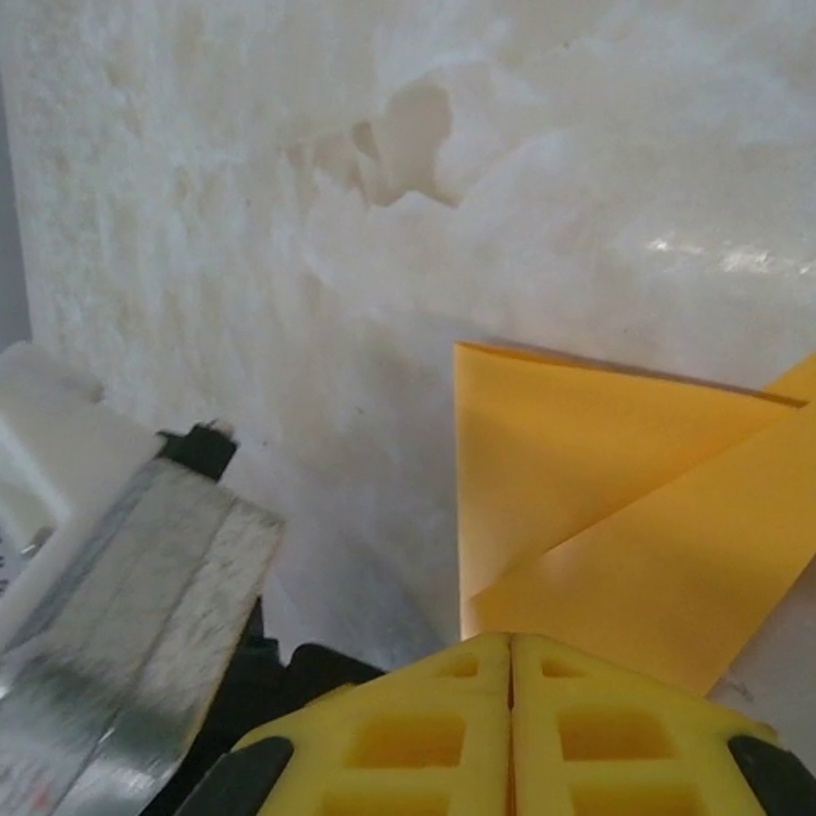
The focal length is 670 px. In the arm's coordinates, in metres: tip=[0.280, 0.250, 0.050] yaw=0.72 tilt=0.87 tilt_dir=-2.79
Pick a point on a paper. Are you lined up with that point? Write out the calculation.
Paper: pixel (641, 514)
Where the gripper would land if it went straight down: (659, 594)
Offset right in the image: about -0.004 m
Offset up in the image: about 0.013 m
Image right, in the arm's axes = (cos(yaw), sin(yaw)) = (cos(0.72), sin(0.72)) = (0.752, 0.659)
Image up, in the arm's axes = (-sin(yaw), cos(yaw)) = (-0.659, 0.752)
Move = offset right * image right + offset up * image up = -0.004 * (0.752, 0.659) + 0.013 * (-0.659, 0.752) = (-0.012, 0.007) m
New position = tip + move = (0.280, 0.250) + (-0.012, 0.007) = (0.268, 0.257) m
Length of the move = sqrt((-0.012)^2 + 0.007^2) = 0.014 m
Lined up (within 0.02 m)? 0.014 < 0.02, so yes
